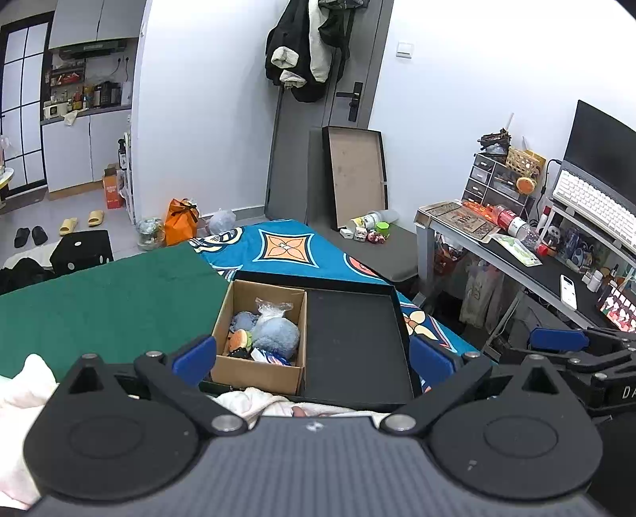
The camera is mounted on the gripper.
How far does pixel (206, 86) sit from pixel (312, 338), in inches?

59.5 inches.

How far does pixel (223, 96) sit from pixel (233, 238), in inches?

43.1 inches.

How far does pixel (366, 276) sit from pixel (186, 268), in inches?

19.5 inches.

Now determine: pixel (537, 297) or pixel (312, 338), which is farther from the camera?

Pixel (537, 297).

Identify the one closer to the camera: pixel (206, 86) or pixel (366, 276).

Pixel (366, 276).

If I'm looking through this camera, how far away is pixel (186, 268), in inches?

29.2 inches.

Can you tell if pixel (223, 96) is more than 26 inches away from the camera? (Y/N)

Y.

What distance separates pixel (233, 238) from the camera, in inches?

35.4 inches.

